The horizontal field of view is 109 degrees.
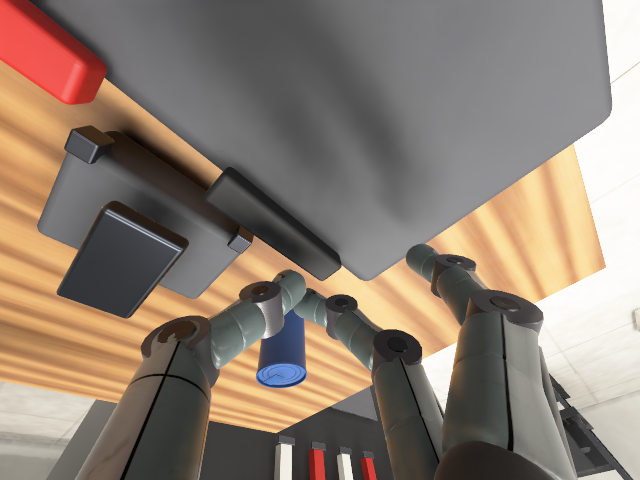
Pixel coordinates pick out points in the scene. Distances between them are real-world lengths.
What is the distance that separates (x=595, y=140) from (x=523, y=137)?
4.894 feet

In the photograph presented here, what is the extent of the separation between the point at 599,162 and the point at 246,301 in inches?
68.34

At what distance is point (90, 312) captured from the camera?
1.013 ft

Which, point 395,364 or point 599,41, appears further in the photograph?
point 599,41

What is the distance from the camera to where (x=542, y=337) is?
79.86 inches

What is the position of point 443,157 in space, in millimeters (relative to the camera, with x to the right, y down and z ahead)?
(70, -46, 128)

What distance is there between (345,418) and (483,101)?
54.81 inches

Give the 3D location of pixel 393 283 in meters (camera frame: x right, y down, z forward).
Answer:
(0.107, 0.064, 0.332)

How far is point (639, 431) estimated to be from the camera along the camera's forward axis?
2.981 metres

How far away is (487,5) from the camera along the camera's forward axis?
0.305 feet

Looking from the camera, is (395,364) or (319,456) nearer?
(395,364)

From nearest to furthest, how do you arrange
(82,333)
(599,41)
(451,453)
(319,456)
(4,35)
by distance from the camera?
(451,453)
(4,35)
(599,41)
(82,333)
(319,456)

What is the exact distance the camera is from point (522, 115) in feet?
0.390

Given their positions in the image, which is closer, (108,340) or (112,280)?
(112,280)

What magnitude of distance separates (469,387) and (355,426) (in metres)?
1.429

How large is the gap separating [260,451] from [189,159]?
97.2 cm

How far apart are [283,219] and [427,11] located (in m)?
0.109

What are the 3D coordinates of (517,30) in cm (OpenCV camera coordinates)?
(8.6, -9.1, 9.9)

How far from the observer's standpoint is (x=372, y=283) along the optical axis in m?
0.327

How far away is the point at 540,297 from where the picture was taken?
1.266ft

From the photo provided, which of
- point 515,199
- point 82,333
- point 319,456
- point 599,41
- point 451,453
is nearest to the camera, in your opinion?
point 451,453

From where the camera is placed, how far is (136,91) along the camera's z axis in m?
0.099

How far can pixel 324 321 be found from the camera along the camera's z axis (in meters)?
0.111
